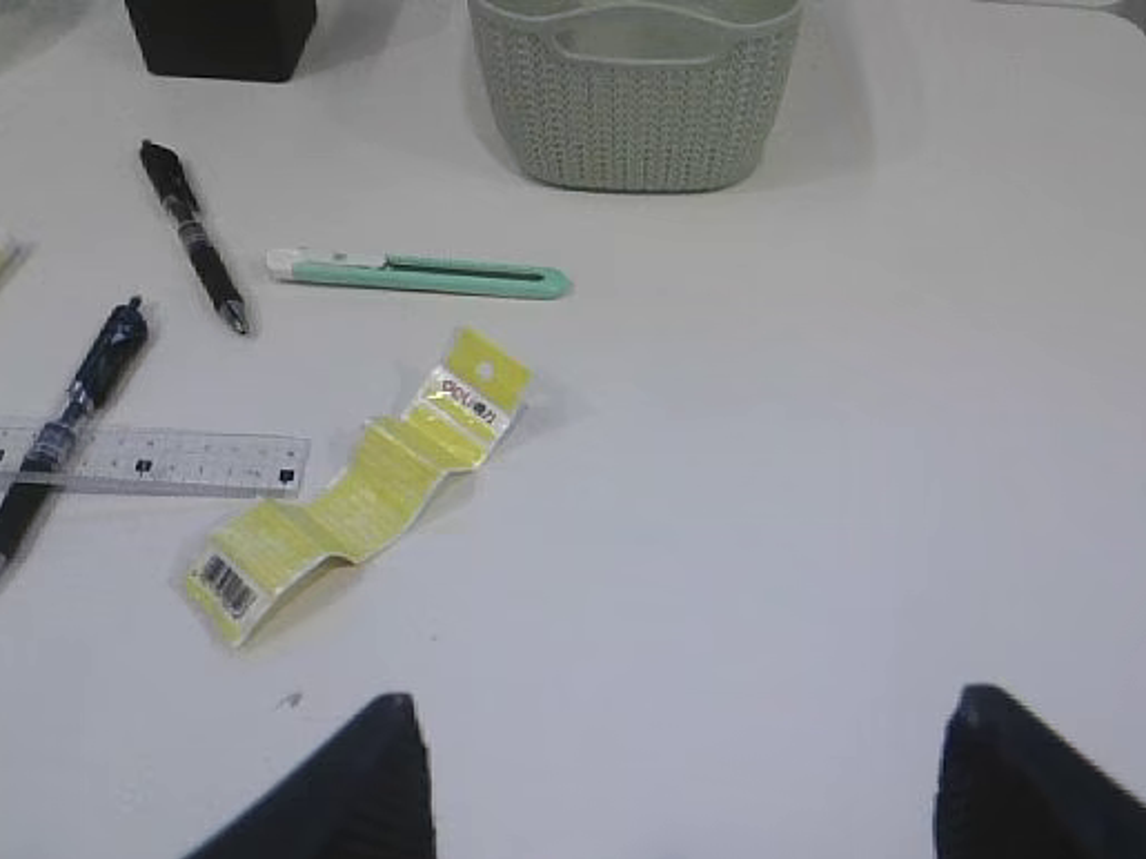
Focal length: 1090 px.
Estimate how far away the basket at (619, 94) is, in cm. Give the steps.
Actual size ≈ 13.2 cm
Opposite edges: (490, 95), (782, 95)
Size in the image = 782 - 490 = 292 px
Depth = focal length × actual size / size in the image = 1090 × 13.2 / 292 = 49.3 cm
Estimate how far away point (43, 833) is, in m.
0.331
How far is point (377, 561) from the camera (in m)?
0.398
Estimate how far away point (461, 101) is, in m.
0.576
